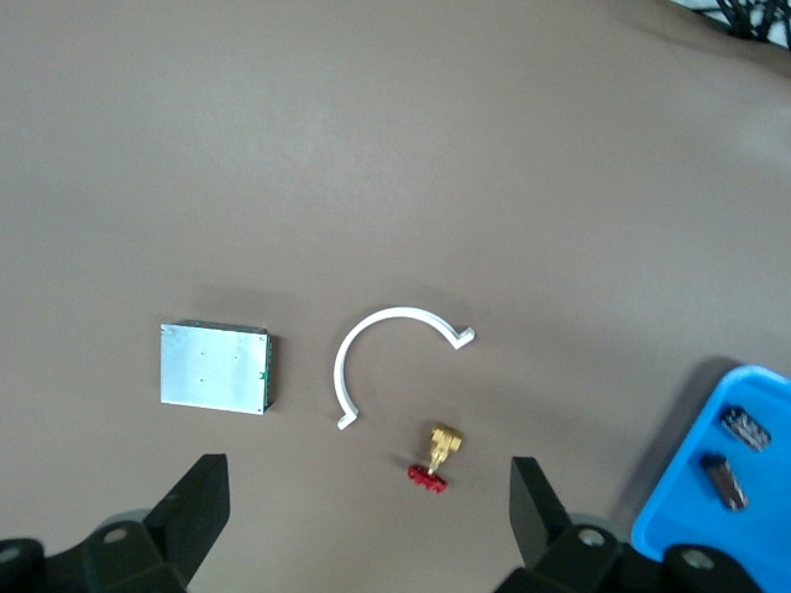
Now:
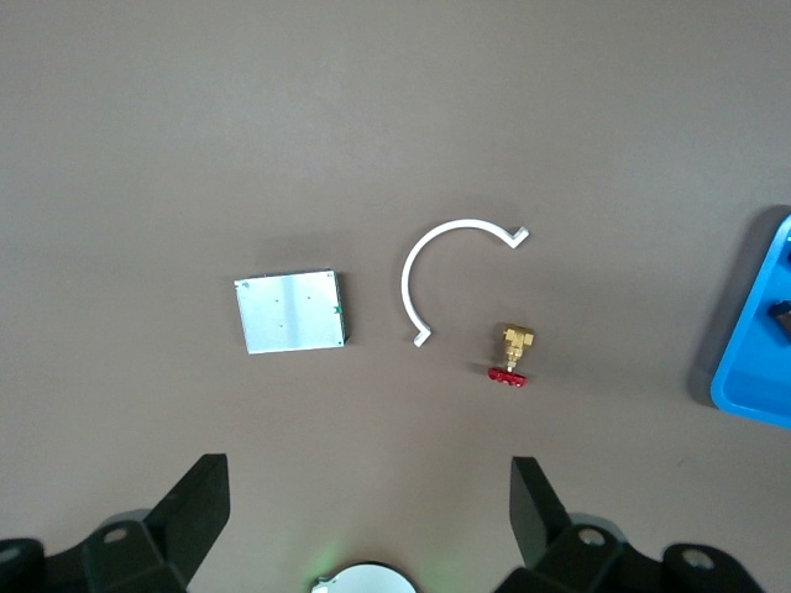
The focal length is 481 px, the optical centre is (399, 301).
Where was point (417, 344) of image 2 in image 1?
[340, 426]
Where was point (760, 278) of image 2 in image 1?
[698, 425]
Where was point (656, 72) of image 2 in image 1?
[626, 203]
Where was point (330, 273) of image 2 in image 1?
[263, 337]
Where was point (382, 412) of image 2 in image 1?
[291, 489]
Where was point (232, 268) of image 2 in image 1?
[164, 308]
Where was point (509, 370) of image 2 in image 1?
[430, 472]
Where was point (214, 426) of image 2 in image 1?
[108, 470]
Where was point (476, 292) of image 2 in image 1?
[412, 383]
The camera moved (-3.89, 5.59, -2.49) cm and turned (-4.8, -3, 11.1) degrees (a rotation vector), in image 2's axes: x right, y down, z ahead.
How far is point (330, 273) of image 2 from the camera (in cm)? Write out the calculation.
In image 1: (263, 337)
Lens distortion: small
With the camera's turn undone = (263, 337) rotated by (4.8, 3, -11.1) degrees = (296, 319)
Shift in y = 319 - 273 = 46 px
Pixels from centre = 319 - 301 = 18 px
Depth = (focal length · move down - pixels from centre · move ahead) / shift = (481 · 5.59 - 18 · (-2.49)) / 46 = (2688.79 - (-44.82)) / 46 = 2733.61 / 46 = 59.4 cm
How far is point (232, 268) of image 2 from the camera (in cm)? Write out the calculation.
In image 1: (164, 308)
Lens distortion: small
With the camera's turn undone = (164, 308) rotated by (4.8, 3, -11.1) degrees = (196, 310)
Shift in y = 310 - 268 = 42 px
Pixels from centre = 310 - 301 = 9 px
Depth = (focal length · move down - pixels from centre · move ahead) / shift = (481 · 5.59 - 9 · (-2.49)) / 42 = (2688.79 - (-22.41)) / 42 = 2711.2 / 42 = 64.6 cm
